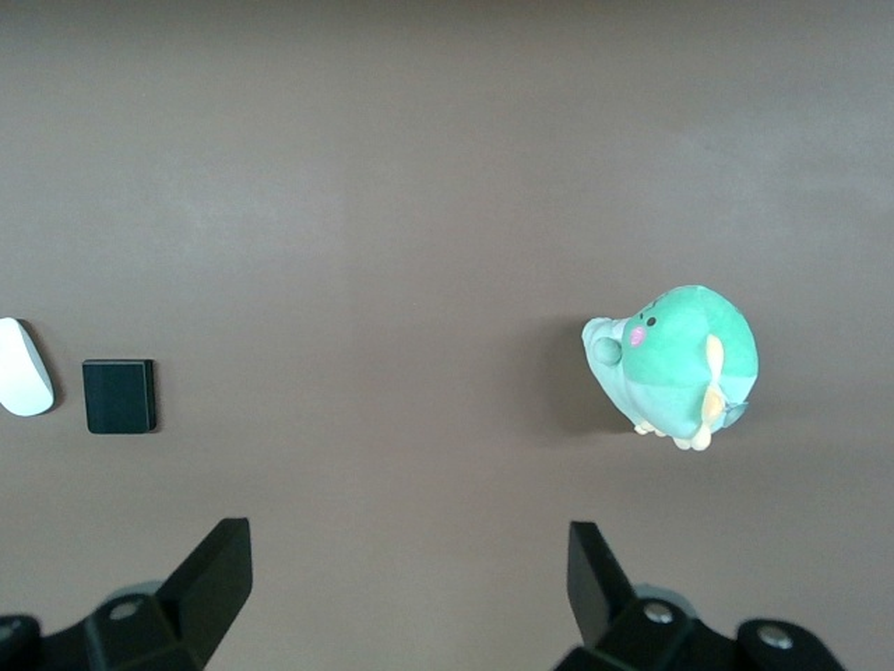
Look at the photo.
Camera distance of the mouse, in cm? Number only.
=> 60.5
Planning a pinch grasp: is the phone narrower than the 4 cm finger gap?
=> no
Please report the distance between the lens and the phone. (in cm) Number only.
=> 60.5
